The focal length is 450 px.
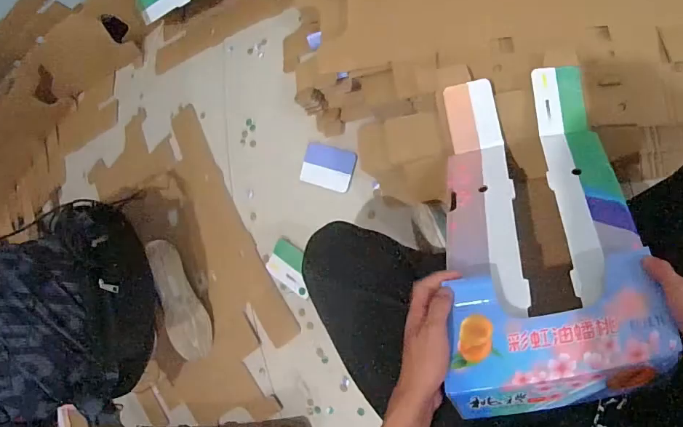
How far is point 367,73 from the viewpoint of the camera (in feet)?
2.582

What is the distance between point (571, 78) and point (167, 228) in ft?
3.046

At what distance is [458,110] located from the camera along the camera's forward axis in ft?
2.251

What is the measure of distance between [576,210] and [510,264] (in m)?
0.117

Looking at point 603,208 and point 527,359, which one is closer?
point 527,359

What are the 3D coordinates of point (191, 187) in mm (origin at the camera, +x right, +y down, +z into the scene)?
(-368, -56, 1040)

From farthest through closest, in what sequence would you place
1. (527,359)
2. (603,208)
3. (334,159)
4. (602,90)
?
(334,159) > (602,90) > (603,208) > (527,359)

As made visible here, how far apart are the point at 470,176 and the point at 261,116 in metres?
0.536

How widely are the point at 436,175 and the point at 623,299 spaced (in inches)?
14.88

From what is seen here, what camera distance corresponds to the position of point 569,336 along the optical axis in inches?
15.58

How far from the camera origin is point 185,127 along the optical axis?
42.07 inches

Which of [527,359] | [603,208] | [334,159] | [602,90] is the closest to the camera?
[527,359]

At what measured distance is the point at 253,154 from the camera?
98.3cm

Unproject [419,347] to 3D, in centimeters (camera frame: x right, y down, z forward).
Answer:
(7.4, 13.5, 43.6)

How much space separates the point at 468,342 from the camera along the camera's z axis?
440mm

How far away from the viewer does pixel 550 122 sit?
62.4cm

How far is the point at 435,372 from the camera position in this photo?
0.425 metres

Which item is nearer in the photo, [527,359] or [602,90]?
[527,359]

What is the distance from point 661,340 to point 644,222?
222 mm

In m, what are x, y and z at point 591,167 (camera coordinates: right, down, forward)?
(0.350, -0.065, 0.560)

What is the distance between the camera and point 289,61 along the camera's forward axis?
96.8 centimetres

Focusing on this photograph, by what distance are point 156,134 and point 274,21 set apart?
1.373 feet
